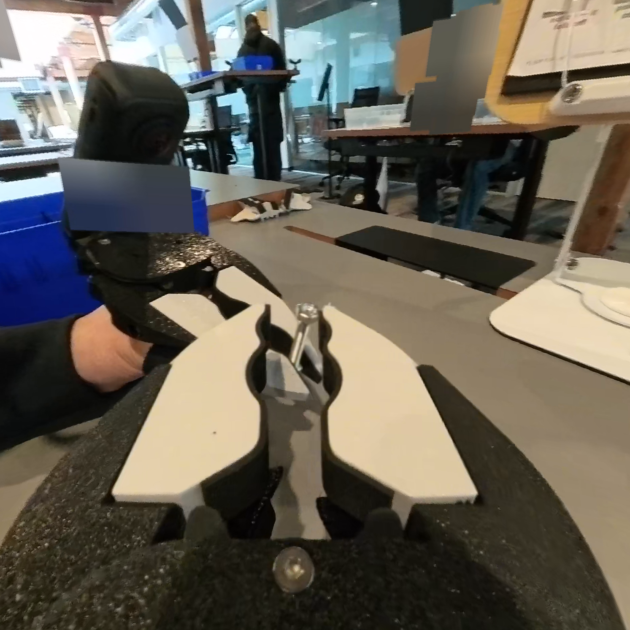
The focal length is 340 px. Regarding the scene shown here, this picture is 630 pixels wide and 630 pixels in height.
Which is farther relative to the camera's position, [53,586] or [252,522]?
[252,522]

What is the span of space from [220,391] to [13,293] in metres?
0.330

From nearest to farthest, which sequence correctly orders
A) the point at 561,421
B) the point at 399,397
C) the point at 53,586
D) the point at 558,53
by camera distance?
the point at 53,586
the point at 399,397
the point at 561,421
the point at 558,53

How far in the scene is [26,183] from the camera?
1.192 metres

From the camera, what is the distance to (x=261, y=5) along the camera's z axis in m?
5.221

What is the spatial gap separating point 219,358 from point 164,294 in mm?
104

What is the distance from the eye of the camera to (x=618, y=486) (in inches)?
6.92

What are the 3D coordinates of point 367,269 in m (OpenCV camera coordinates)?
(0.063, -0.054, 0.434)

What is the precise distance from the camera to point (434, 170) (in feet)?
7.312

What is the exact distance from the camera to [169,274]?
0.185 meters

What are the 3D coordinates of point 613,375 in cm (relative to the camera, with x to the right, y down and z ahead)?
(20.3, 4.3, 24.4)

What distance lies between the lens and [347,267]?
441 millimetres

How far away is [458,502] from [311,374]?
0.126 meters

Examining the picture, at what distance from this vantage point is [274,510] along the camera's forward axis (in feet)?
0.550

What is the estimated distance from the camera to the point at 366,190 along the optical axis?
2559mm

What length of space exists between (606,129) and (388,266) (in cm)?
21.8

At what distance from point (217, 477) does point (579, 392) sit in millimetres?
260

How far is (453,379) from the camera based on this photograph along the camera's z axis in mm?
250

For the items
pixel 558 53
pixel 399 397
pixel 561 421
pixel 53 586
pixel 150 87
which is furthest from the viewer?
pixel 558 53

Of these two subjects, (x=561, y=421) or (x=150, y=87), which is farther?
(x=561, y=421)

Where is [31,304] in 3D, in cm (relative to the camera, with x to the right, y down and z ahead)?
(-27.0, -0.8, 30.7)

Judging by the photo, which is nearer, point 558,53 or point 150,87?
point 150,87
